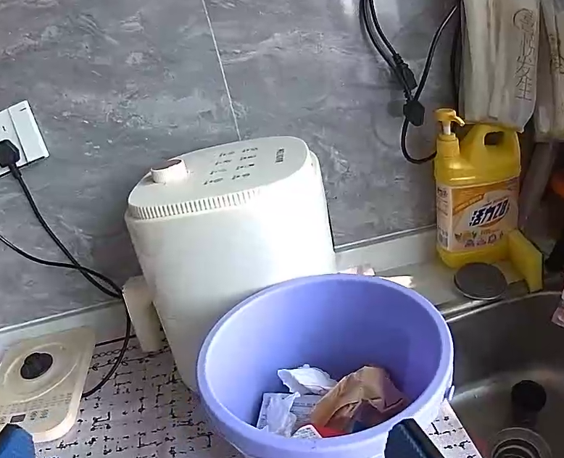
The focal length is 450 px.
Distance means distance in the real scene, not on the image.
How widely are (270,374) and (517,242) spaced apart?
1.469 ft

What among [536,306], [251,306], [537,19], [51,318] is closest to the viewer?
[251,306]

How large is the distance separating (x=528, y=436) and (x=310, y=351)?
1.320 feet

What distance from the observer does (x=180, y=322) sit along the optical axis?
44.4 cm

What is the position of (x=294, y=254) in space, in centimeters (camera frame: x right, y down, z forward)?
(1.2, 2.4, 41.5)

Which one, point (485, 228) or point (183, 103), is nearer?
point (183, 103)

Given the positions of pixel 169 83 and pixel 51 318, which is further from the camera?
pixel 51 318

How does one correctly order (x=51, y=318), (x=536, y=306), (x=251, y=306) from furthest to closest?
1. (x=51, y=318)
2. (x=536, y=306)
3. (x=251, y=306)

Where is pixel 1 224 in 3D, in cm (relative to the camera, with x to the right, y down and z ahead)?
(-41.2, -1.9, 57.0)

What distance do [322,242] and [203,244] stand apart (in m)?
0.120

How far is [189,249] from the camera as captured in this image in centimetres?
40.1

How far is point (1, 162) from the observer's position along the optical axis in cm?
51.8

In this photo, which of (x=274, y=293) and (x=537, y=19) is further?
(x=537, y=19)

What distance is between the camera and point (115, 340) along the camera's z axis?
2.117 ft

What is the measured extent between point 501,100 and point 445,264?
272mm

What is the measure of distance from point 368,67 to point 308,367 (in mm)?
412

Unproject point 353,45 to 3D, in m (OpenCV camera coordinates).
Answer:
(0.104, -0.254, 0.575)

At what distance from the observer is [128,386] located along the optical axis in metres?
0.545

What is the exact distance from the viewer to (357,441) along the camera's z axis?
239 mm

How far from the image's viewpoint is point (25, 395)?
50.9 cm

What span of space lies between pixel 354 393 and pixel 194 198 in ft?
0.707

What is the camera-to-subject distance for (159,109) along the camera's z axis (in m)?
0.562

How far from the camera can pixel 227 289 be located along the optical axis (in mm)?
416
